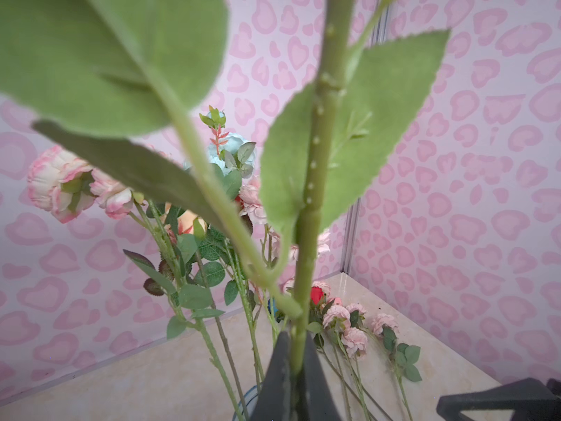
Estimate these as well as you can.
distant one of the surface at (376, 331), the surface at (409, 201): the surface at (409, 201)
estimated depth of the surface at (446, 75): 630 millimetres
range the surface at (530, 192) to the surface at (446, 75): 354 millimetres
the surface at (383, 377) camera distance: 561 millimetres
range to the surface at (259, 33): 605 millimetres
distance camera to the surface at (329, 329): 636 millimetres
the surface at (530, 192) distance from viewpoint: 519 millimetres
